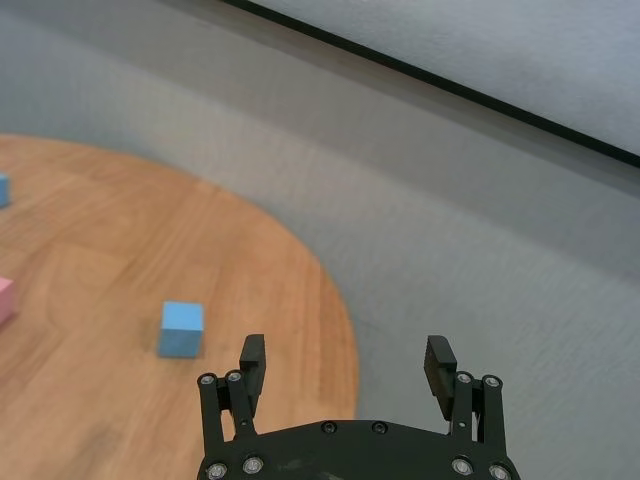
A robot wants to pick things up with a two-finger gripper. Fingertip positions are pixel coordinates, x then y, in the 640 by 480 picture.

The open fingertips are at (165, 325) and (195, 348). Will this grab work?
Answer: No

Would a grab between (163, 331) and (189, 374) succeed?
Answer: No

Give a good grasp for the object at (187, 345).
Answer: [[143, 335], [210, 339]]

